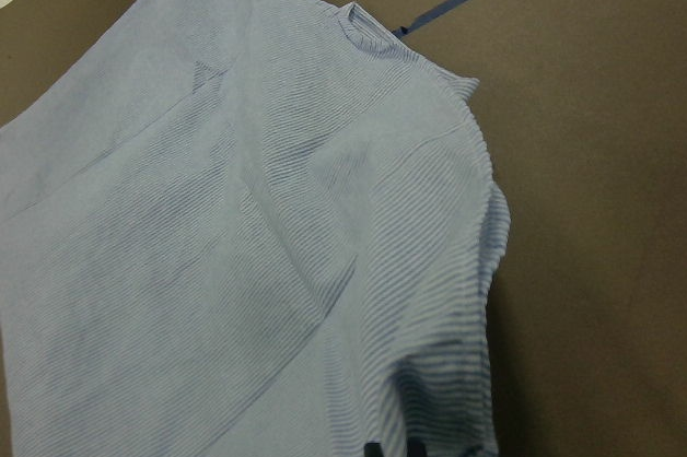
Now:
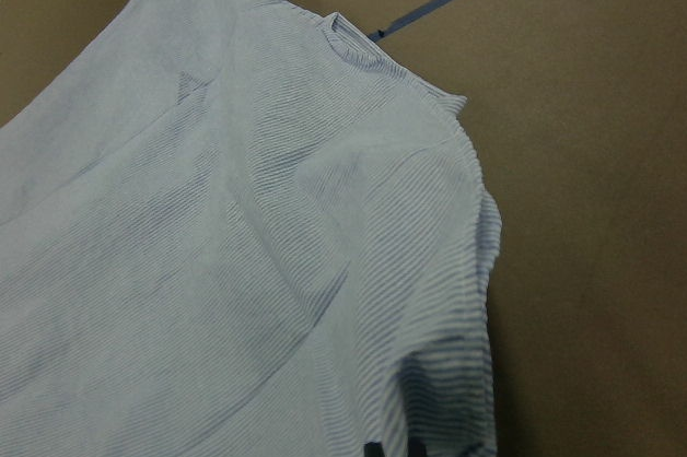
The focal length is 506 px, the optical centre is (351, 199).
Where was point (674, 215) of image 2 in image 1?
out of view
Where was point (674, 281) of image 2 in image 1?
out of view
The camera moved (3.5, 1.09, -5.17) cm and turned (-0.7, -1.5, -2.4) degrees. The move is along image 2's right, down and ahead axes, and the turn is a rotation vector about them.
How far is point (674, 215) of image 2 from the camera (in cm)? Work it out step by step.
Same point in image 1: out of view, so can't triangulate
Depth ≈ 27.3 cm
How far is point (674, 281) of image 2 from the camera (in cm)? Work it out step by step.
Same point in image 1: out of view, so can't triangulate
Depth ≈ 25.9 cm
